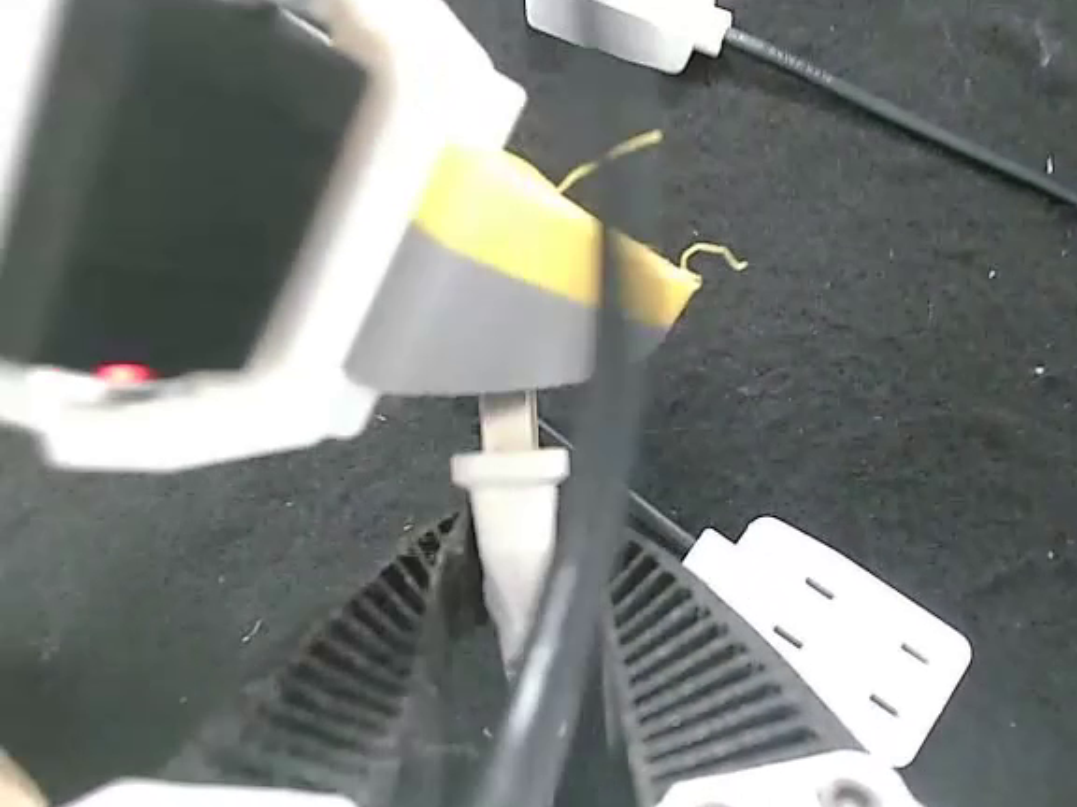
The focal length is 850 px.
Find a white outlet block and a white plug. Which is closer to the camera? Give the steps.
White outlet block: at (887, 665), depth ≈ 16.5 cm
White plug: at (646, 21), depth ≈ 23.8 cm
Comparison: 16.5 < 23.8
Closer to the camera: white outlet block
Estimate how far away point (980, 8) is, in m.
0.258
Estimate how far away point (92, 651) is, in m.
0.185
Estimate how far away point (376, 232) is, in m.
0.088
